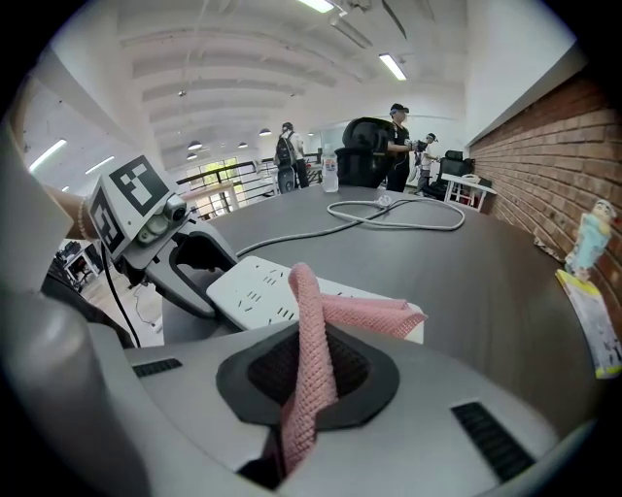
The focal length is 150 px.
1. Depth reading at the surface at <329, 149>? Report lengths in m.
0.546 meters
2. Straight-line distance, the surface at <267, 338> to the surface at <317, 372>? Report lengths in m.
0.032 meters
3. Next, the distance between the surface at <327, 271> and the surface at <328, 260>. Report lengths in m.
0.025 meters
